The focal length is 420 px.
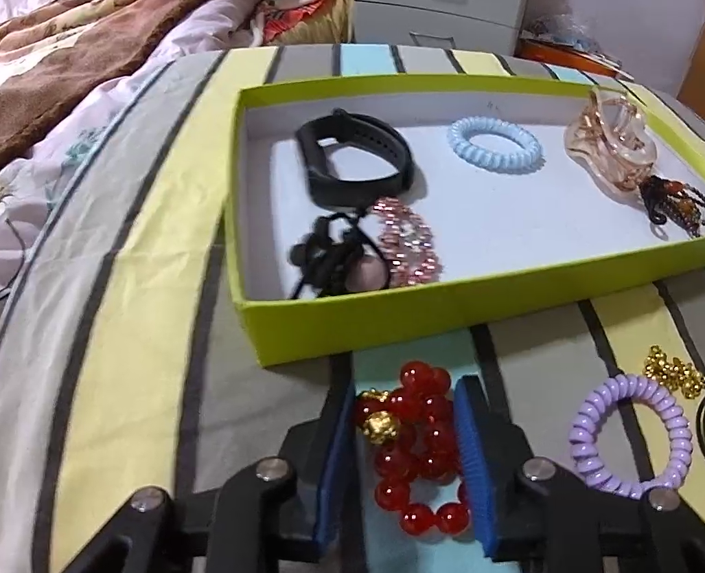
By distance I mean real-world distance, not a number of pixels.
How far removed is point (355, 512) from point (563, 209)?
174 mm

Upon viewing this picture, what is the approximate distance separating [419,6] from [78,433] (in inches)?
38.42

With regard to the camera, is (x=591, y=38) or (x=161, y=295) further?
(x=591, y=38)

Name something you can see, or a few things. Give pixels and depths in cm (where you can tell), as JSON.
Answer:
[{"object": "red bead bracelet", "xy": [420, 451]}, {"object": "green tray", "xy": [478, 299], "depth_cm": 13.6}, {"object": "striped tabletop", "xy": [135, 358], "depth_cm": 14.0}]

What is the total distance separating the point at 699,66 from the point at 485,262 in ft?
4.520

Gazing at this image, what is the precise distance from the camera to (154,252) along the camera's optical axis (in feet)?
0.565

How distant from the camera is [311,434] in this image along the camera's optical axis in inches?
3.67

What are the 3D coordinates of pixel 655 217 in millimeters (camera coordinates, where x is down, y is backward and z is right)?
(-38, -185, 164)

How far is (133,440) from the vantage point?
12.0 centimetres

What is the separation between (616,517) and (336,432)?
6.4 centimetres

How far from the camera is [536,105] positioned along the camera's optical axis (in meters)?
0.246

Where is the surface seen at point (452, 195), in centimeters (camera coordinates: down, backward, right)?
(-4.4, -19.8, 4.8)

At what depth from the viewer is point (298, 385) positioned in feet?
0.450

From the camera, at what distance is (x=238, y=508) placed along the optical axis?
0.219ft

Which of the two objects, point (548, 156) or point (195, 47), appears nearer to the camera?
point (548, 156)

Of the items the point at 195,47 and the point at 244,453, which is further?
the point at 195,47

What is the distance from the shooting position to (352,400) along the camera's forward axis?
0.112 metres

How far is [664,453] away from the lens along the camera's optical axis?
116 mm
